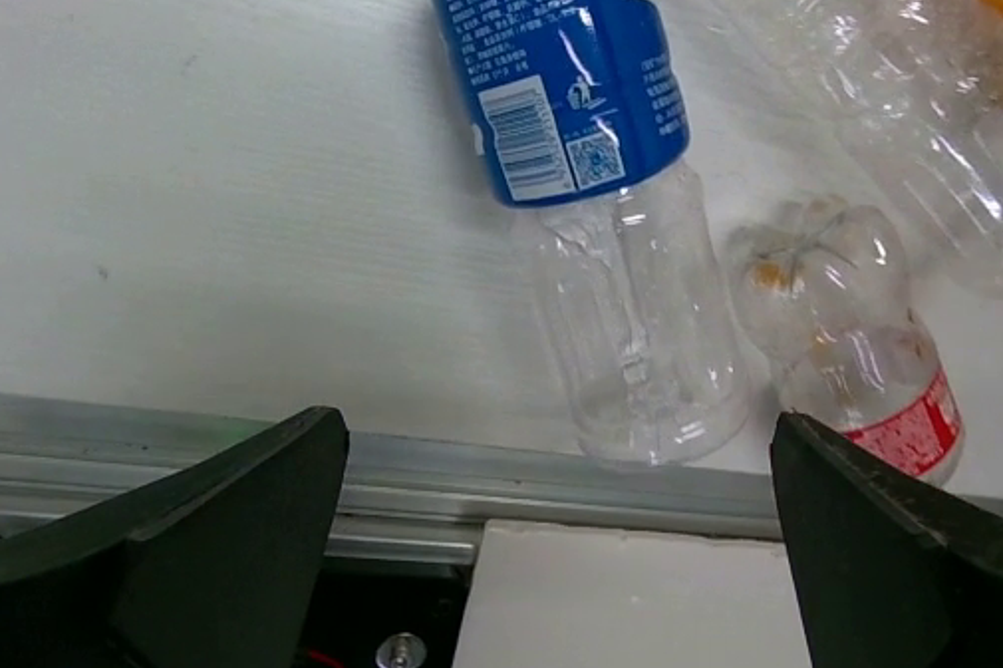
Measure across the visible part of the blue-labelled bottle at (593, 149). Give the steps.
Actual span ≈ 5.8 cm
Edges: (491, 178), (686, 123)
Span in pixels = √((686 − 491)² + (178 − 123)²) = 203 px
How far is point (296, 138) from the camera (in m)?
0.249
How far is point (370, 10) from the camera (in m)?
0.243
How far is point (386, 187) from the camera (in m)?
0.261
